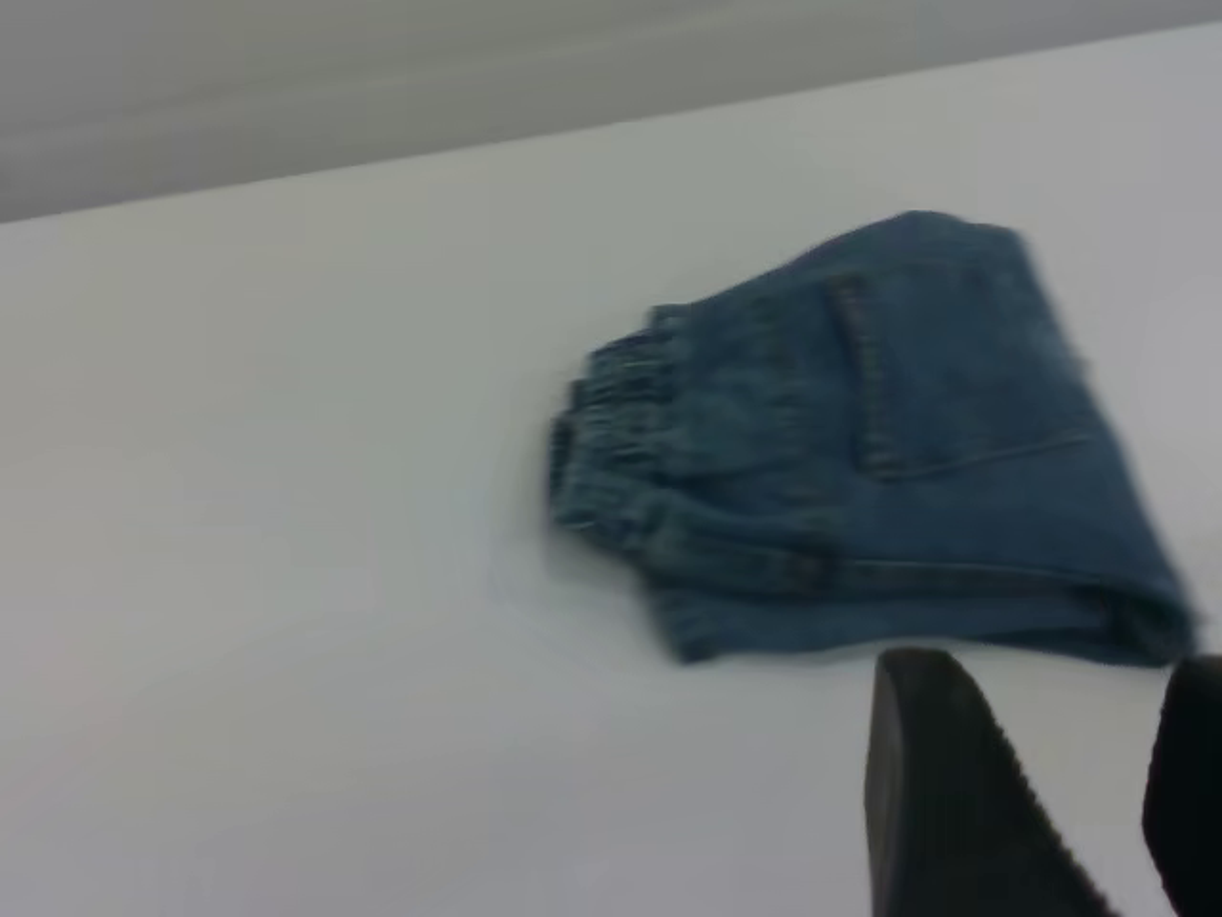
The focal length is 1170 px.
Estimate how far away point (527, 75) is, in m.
0.801
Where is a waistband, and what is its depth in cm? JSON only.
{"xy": [611, 432], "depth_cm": 56.1}
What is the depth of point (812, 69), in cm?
85.9
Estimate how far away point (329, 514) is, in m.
0.574
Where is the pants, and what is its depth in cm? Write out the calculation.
Pixel: (898, 461)
Opposite edges: (551, 435), (1116, 440)
Span in the image = sqrt((1116 - 551)^2 + (440 - 435)^2) = 565 px
True span: about 28.4 cm
Distance = focal length * true span / span in the image = 1170 * 28.4 / 565 = 58.8 cm
